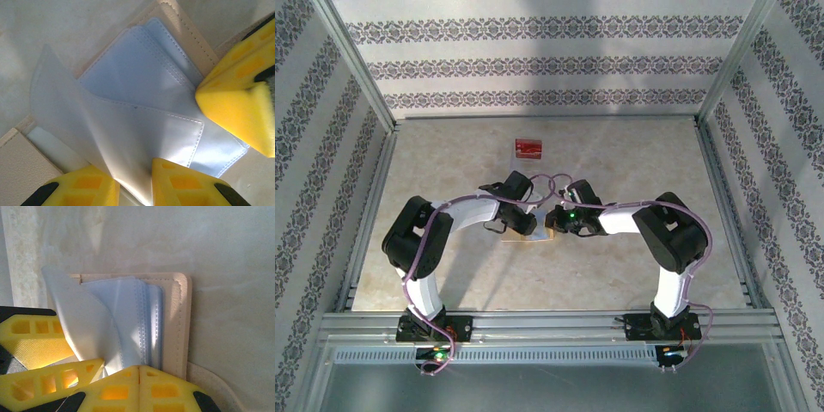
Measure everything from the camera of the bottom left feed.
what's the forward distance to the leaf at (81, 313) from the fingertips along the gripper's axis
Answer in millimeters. Roughly 27 mm
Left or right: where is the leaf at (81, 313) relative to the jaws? Left
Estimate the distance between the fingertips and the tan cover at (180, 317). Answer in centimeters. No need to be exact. Roughly 4 cm
